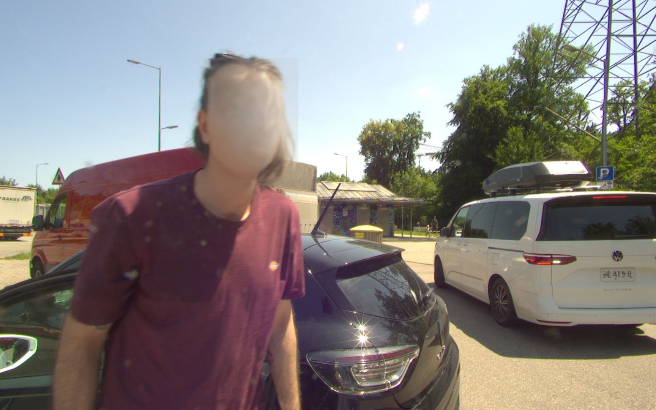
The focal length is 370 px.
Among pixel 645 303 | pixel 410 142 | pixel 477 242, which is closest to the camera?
pixel 645 303

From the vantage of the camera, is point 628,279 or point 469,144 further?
point 469,144

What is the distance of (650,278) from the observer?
14.7 ft

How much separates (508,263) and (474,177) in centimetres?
4710

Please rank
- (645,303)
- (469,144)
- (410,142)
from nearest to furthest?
(645,303), (469,144), (410,142)

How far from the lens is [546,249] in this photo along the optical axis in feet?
15.1

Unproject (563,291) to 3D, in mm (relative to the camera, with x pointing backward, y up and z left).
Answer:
(-4482, -994, -2804)

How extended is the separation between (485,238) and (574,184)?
4.76ft

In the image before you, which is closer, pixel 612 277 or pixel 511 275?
pixel 612 277

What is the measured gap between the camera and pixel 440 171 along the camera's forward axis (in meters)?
56.1

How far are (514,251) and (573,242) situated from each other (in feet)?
2.53

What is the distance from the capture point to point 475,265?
6331mm

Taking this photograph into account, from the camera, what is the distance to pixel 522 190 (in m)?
5.72

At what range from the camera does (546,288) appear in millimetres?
4549

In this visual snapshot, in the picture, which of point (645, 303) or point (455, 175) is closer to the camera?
point (645, 303)

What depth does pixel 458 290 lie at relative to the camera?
27.0 ft

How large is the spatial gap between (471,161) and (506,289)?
1978 inches

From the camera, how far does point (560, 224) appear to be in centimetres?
459

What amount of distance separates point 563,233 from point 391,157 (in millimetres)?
60604

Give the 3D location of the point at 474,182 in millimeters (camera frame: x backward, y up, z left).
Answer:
(-49852, 2787, -19278)

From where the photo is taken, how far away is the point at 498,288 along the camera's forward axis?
220 inches

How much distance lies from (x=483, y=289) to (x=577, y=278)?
1.73m

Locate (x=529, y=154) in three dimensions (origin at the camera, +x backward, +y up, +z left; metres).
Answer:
(-32.21, 4.06, -17.08)
